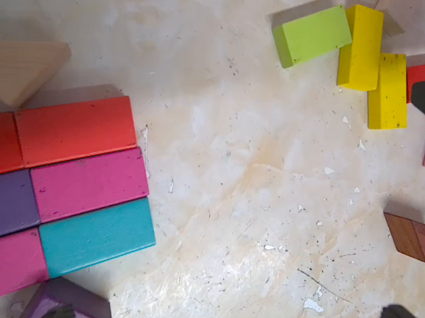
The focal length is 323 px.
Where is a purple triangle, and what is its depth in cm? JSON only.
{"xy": [86, 307], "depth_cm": 17.8}
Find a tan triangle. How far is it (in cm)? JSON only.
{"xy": [8, 67], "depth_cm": 15.3}
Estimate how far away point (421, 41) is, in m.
0.306
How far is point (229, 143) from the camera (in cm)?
23.2
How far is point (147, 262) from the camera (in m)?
0.212
